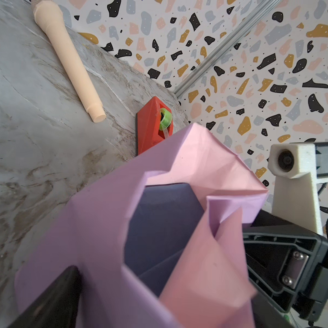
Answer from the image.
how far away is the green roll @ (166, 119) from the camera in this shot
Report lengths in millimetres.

393

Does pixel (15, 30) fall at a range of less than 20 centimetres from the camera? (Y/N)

N

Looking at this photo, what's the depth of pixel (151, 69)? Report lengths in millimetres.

683

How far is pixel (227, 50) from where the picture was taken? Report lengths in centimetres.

74.7

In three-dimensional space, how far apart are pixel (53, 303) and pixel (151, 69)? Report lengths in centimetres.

72.0

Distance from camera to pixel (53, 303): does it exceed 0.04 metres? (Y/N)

Y

